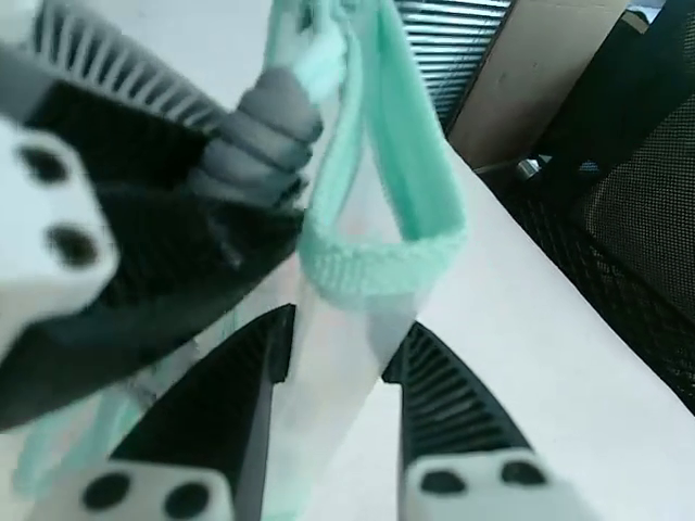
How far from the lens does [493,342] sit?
359 millimetres

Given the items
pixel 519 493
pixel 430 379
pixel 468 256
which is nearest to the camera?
pixel 519 493

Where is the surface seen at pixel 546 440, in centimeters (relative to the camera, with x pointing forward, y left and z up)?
(32.0, -13.2, -12.0)

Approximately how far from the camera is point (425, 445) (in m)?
0.09

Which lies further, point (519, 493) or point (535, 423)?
point (535, 423)

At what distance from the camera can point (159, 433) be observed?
0.08 metres

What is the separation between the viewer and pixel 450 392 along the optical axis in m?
0.10

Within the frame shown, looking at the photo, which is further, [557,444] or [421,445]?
[557,444]

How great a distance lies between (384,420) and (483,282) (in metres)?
0.16

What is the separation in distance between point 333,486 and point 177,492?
0.688 ft

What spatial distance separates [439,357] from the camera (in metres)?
0.12

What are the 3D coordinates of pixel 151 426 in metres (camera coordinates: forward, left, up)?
(0.086, 0.033, -0.030)

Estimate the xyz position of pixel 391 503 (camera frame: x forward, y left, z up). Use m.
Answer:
(0.263, -0.026, -0.132)

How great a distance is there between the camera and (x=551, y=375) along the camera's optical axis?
0.36 metres

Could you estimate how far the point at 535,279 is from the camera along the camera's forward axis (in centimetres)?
41.7

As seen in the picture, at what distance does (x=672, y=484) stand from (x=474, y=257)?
206mm

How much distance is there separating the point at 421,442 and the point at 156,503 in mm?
46

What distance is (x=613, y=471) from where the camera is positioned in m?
0.32

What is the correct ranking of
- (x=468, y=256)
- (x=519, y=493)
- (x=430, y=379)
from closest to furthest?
(x=519, y=493), (x=430, y=379), (x=468, y=256)

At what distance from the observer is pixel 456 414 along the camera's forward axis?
0.10m

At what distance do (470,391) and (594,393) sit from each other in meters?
0.31

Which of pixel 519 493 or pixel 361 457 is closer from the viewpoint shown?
pixel 519 493

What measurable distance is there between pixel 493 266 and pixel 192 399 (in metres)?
0.35
